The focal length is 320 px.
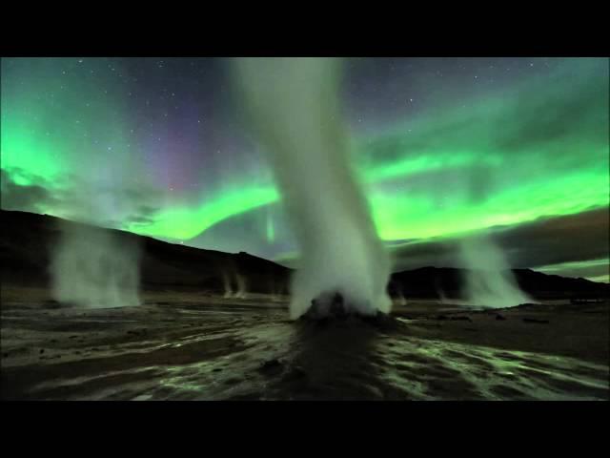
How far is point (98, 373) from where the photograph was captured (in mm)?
7836

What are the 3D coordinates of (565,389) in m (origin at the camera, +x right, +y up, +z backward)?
(5.61, -3.46, -6.86)

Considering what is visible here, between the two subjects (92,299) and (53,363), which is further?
(92,299)

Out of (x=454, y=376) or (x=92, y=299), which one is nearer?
(x=454, y=376)

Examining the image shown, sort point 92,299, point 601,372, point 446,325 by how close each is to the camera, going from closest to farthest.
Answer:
point 601,372 → point 446,325 → point 92,299

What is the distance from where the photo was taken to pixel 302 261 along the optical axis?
1938 centimetres

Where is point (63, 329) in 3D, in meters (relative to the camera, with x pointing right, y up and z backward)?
(-10.26, -4.27, -13.53)

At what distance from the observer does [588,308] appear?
23.3 metres

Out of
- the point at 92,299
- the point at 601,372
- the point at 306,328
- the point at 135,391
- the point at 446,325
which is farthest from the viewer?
the point at 92,299

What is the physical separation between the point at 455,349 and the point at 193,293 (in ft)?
180

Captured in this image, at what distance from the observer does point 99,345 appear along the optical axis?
37.4 feet

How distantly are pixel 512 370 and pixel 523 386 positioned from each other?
4.85 ft

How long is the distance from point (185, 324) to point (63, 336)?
22.3ft

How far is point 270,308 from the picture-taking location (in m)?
34.4

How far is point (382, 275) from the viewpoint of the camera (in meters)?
19.7

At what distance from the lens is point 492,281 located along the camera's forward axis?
58.0 metres

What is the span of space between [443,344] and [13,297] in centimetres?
2414

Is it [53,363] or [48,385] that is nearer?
[48,385]

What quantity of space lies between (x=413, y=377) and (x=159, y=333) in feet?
39.6

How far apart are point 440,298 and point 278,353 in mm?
68119

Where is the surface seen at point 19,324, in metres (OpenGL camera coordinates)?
(-10.92, -3.66, -12.20)

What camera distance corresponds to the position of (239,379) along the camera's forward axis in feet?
23.8

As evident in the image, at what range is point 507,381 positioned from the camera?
7340 millimetres
